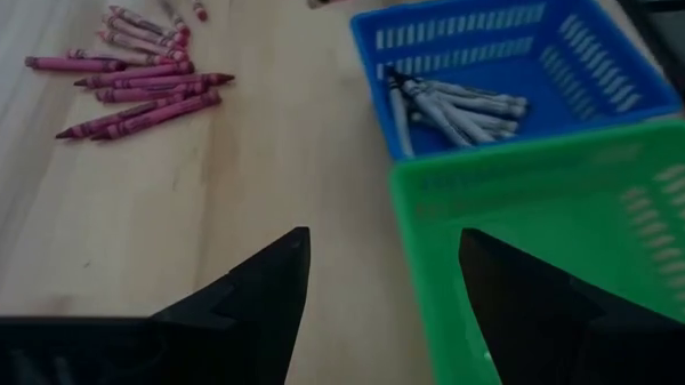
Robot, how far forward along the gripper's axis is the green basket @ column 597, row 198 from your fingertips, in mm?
106
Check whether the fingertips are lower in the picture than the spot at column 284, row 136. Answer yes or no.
yes
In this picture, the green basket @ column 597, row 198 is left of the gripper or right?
right
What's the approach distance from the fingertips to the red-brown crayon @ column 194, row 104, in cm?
17.0
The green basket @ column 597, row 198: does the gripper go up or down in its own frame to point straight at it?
down
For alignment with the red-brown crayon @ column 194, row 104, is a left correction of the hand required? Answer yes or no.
yes
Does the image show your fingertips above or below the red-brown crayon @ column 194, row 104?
below
